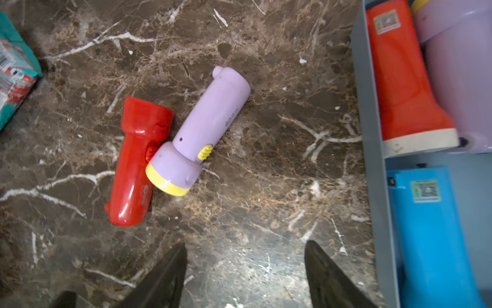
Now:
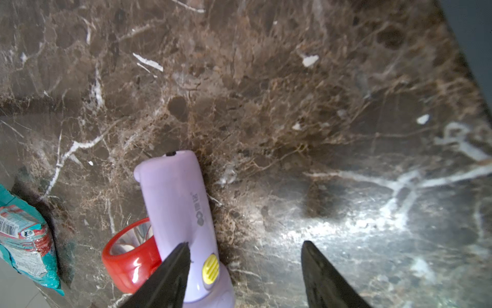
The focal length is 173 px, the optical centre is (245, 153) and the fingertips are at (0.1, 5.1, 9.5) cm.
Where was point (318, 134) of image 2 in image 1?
[293, 96]
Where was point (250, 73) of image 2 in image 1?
[274, 53]
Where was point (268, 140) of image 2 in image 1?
[267, 89]
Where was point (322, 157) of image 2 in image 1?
[290, 109]
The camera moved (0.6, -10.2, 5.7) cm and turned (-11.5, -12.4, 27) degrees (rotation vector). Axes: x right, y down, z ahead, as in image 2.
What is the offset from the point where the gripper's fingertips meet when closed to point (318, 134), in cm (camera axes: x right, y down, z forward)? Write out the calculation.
Same point in image 1: (293, 96)
Lens distortion: small
Corrected for the turn = (293, 96) rotated by (11.5, 12.4, -27) degrees = (296, 20)
Parallax in y = 20 - 134 = -114 px
Pixels from centre = 20 - 153 = -133 px
Depth = (focal length · move down - pixels from centre · move ahead) / parallax = (173 · (-10.2) - (-133) · 5.7) / (-114) = (-1764.6 - (-758.1)) / (-114) = -1006.5 / (-114) = 8.8 cm
Right of the camera = (x - centre x) · depth / focal length = (318 - 245) · 8.8 / 173 = 3.7 cm
Down from the camera = (y - centre y) · depth / focal length = (134 - 153) · 8.8 / 173 = -1.0 cm
Offset = (right, down, depth) - fingertips = (3.7, -1.0, 8.8) - (0.1, 5.1, 9.5) = (3.6, -6.1, -0.7) cm
Between the fingers? no
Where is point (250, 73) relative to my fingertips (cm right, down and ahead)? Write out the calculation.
Same point in image 1: (274, 53)
Lens distortion: small
Corrected for the turn = (274, 53) rotated by (11.5, 12.4, -27) degrees = (252, -16)
Parallax in y = -16 - 73 = -89 px
Pixels from centre = -16 - 153 = -169 px
Depth = (focal length · move down - pixels from centre · move ahead) / parallax = (173 · (-10.2) - (-169) · 5.7) / (-89) = (-1764.6 - (-963.3)) / (-89) = -801.3 / (-89) = 9.0 cm
Right of the camera ≈ 0.3 cm
Down from the camera ≈ -3.8 cm
Offset = (right, down, depth) - fingertips = (0.3, -3.8, 9.0) - (0.1, 5.1, 9.5) = (0.2, -8.9, -0.5) cm
Between the fingers? no
